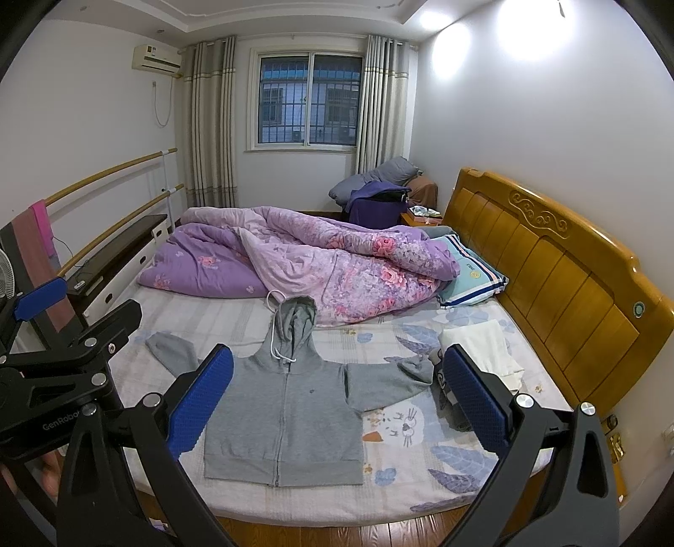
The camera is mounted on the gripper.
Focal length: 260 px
Give the range difference of the point at <150, 179> relative to the point at <524, 226>. In feet, please. Digits only. 4
Estimate the true distance between the point at <524, 226> and the point at <412, 352>. In feet, please. Digits only. 3
What's the distance to the point at <378, 108> from the camera position? In feet, please. Digits only. 9
Pick the farther one: the point at <147, 171> or the point at <520, 178>. point at <147, 171>
Give me the range from the camera to the point at <486, 82>. In feet, please. Digits only. 4
